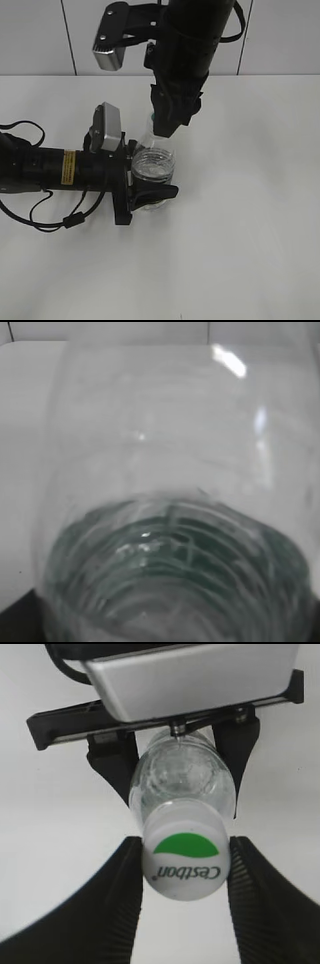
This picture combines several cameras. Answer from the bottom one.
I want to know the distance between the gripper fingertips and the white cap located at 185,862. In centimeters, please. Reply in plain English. About 1.1 centimetres.
